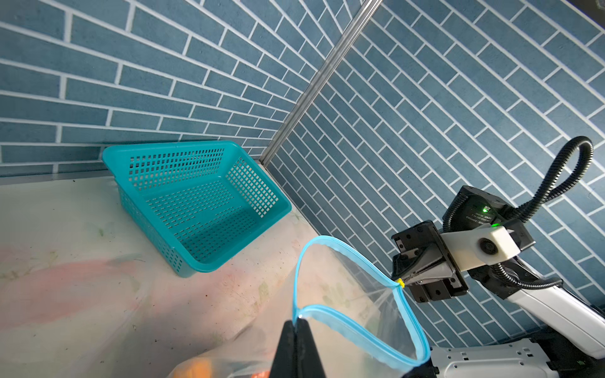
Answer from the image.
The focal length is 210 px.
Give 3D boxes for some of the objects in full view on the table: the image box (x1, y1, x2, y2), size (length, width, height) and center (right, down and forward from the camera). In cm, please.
1. teal plastic basket: [103, 141, 291, 277]; [35.6, 25.7, 10.6]; [-20.9, 3.1, 49.2] cm

